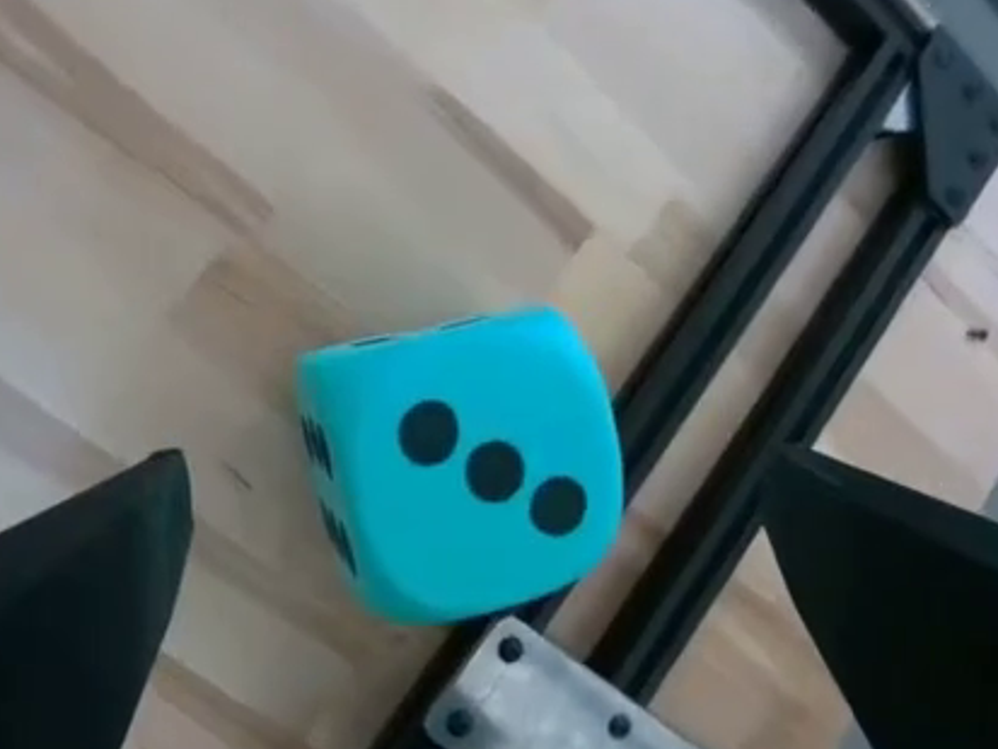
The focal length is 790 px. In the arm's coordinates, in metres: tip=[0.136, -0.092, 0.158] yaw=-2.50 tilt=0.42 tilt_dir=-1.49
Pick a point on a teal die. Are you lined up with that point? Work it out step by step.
Teal die: at (462, 445)
Going straight down, the gripper lands at: (376, 434)
Offset right in the image: about 0.023 m
Offset up in the image: about -0.004 m
Image right, in the arm's axes = (cos(yaw), sin(yaw)) = (cos(-2.50), sin(-2.50)) = (-0.801, -0.598)
Image up, in the arm's axes = (-sin(yaw), cos(yaw)) = (0.598, -0.801)
Move = offset right * image right + offset up * image up = 0.023 * (-0.801, -0.598) + (-0.004) * (0.598, -0.801) = (-0.021, -0.011) m
Target = tip + move = (0.136, -0.092) + (-0.021, -0.011) = (0.115, -0.103) m
Length of the move = sqrt((-0.021)^2 + (-0.011)^2) = 0.024 m
Lined up (within 0.02 m)? 0.024 >= 0.02, so no
